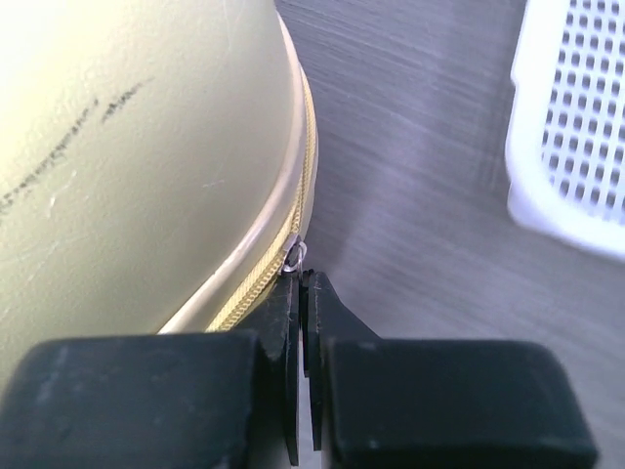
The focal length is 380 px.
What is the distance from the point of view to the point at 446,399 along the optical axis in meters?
0.03

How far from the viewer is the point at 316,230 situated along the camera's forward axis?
0.839ft

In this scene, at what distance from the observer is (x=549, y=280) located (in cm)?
23.6

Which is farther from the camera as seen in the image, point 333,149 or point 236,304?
point 333,149

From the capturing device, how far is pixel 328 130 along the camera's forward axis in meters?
0.27

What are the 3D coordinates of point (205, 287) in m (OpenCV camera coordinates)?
(-0.032, 0.016, 0.113)

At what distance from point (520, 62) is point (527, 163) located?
0.05 meters

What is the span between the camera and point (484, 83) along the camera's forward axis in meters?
0.27

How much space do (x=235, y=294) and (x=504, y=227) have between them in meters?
0.20

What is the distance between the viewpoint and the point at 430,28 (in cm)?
28.2

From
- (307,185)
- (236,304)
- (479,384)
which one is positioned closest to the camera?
(479,384)

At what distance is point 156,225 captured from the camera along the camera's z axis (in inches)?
3.87

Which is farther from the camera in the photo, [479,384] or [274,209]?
[274,209]

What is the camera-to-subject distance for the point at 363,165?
263 millimetres

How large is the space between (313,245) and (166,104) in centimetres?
16.7

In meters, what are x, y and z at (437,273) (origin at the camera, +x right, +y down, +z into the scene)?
(0.079, 0.025, 0.243)

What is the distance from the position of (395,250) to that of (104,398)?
0.23 meters
